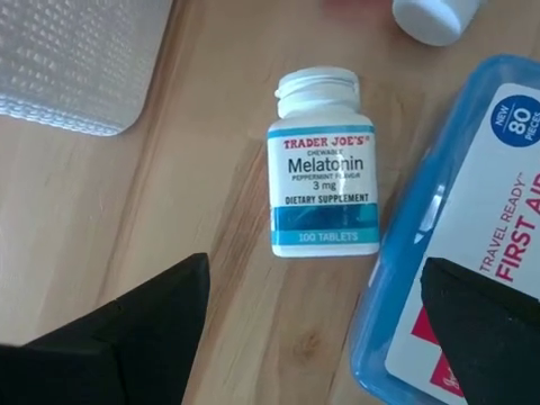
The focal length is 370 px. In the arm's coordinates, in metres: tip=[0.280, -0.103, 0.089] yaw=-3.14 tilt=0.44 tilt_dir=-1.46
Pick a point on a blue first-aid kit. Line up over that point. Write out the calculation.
Blue first-aid kit: at (514, 248)
Spot straight below the gripper: (311, 259)
Error right in the image ≈ 0.080 m
Error up in the image ≈ 0.005 m
Image right, in the arm's axes = (cos(yaw), sin(yaw)) = (cos(-3.14), sin(-3.14)) = (-1.000, -0.002)
Image up, in the arm's axes = (-sin(yaw), cos(yaw)) = (0.002, -1.000)
Move = error right * image right + error up * image up = 0.080 * (-1.000, -0.002) + 0.005 * (0.002, -1.000) = (-0.080, -0.005) m
Goal = tip + move = (0.280, -0.103) + (-0.080, -0.005) = (0.200, -0.108) m
Length of the move = sqrt((-0.080)^2 + (-0.005)^2) = 0.080 m
Lined up to begin with (within 0.02 m)? 0.080 >= 0.02, so no
